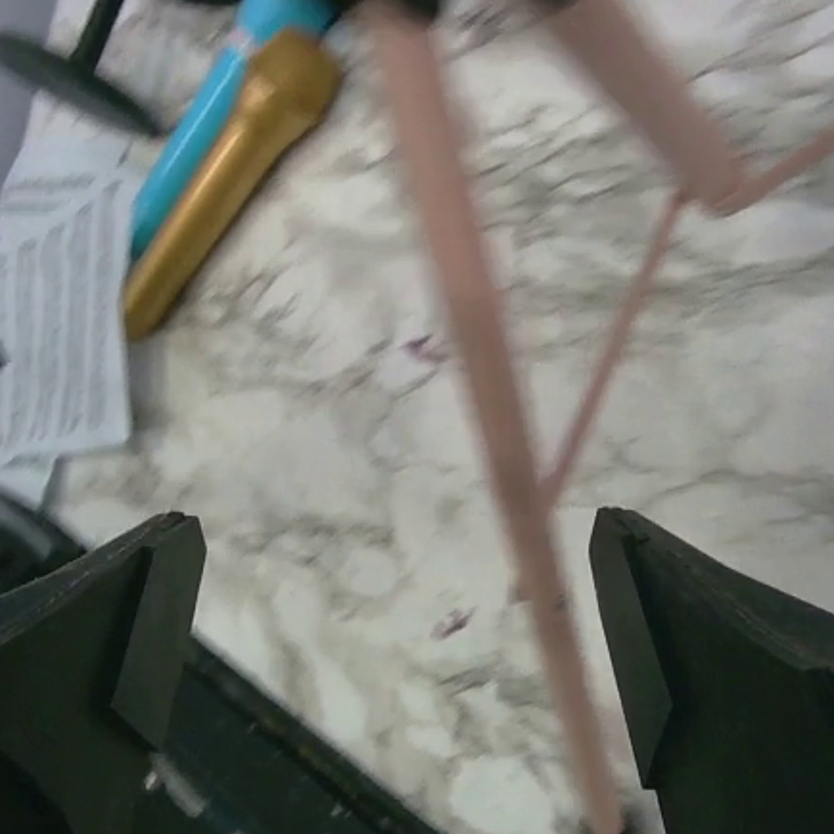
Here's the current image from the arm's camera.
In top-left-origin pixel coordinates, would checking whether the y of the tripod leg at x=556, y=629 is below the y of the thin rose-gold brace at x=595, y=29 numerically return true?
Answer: No
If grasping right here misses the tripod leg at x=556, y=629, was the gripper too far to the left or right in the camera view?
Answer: Left
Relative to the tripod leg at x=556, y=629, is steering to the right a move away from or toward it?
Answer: Toward
